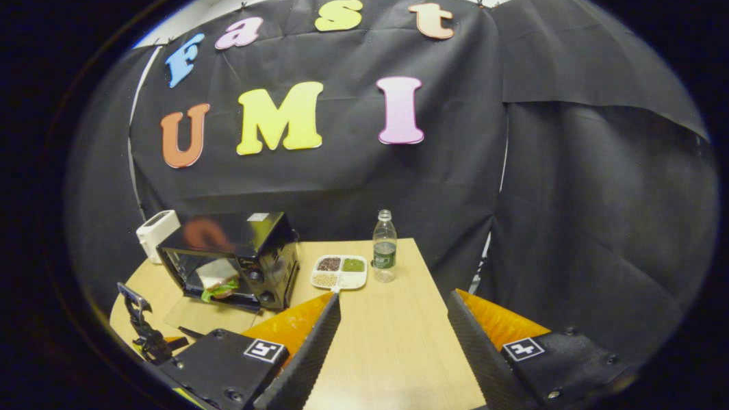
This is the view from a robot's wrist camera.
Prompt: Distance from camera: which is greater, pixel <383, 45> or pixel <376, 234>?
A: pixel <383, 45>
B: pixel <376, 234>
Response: A: pixel <383, 45>

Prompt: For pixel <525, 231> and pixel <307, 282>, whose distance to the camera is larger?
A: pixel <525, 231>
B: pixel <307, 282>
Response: A: pixel <525, 231>

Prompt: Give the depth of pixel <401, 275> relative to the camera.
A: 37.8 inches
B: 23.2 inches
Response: B: 23.2 inches

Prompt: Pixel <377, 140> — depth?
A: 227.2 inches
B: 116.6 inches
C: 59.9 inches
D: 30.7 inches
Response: D: 30.7 inches

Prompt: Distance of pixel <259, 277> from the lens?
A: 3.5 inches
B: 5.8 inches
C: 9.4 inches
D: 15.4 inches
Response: D: 15.4 inches

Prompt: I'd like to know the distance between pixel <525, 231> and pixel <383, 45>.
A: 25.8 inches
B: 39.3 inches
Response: B: 39.3 inches

